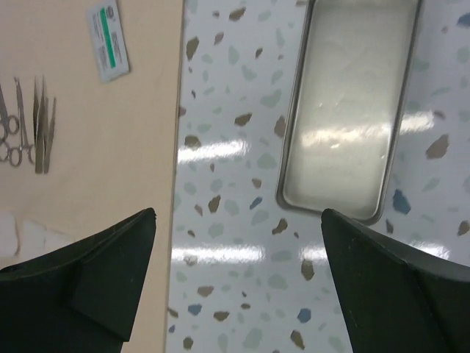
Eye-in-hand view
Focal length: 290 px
How close are the fingertips to the small white packet seen at (103, 15), distance-wise?
Answer: ~33.1 cm
